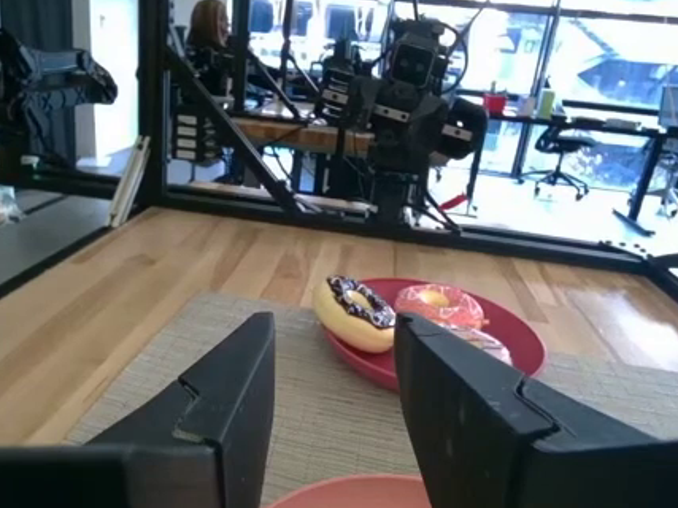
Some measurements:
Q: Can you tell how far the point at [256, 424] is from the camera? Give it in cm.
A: 8.0 cm
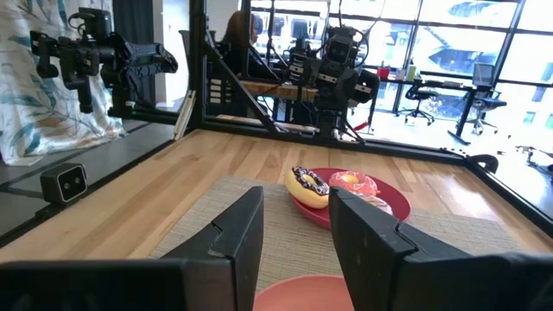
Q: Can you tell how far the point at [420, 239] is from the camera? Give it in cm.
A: 6.5 cm
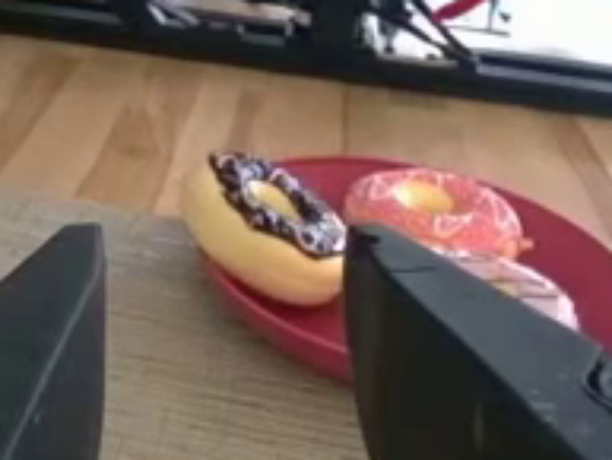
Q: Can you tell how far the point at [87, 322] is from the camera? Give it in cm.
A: 8.6 cm
